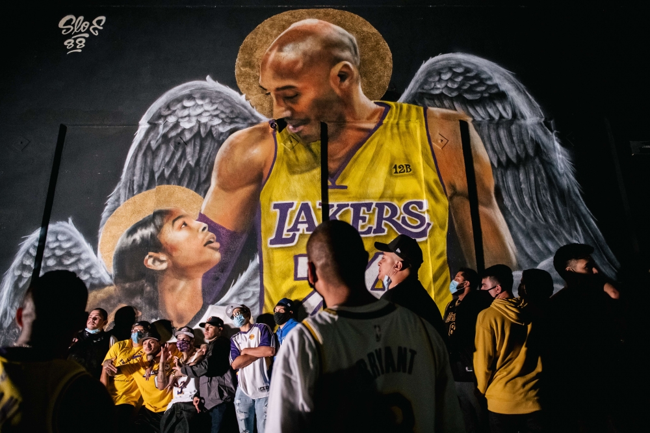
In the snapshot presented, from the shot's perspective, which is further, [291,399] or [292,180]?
[292,180]

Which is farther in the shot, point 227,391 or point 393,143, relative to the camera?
point 393,143

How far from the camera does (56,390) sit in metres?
1.75

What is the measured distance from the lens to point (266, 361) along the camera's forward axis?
529 cm

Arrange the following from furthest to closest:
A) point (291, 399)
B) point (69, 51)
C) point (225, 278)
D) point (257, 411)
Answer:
point (69, 51)
point (225, 278)
point (257, 411)
point (291, 399)

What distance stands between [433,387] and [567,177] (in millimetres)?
6669

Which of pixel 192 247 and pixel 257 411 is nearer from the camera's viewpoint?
pixel 257 411

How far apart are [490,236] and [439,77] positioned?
304 centimetres

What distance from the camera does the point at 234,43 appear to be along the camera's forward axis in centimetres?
782

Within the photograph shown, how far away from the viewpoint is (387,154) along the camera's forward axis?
7113 mm

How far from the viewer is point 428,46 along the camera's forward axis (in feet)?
25.6

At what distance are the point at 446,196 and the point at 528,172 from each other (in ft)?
5.15

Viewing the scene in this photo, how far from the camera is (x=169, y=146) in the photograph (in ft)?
23.9

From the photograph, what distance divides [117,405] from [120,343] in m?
0.77

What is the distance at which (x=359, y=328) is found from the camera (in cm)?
171

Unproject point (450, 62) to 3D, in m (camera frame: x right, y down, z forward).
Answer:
(2.32, -2.85, 7.77)

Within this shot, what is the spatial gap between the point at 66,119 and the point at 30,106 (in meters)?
0.75

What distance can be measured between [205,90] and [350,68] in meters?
2.66

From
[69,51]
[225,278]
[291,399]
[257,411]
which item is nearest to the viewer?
[291,399]

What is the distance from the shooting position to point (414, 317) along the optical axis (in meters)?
1.90

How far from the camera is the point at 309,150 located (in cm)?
718

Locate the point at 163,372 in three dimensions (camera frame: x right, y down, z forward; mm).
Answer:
(-2052, 1986, 5340)

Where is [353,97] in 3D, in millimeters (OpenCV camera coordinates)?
(510, -2105, 7418)
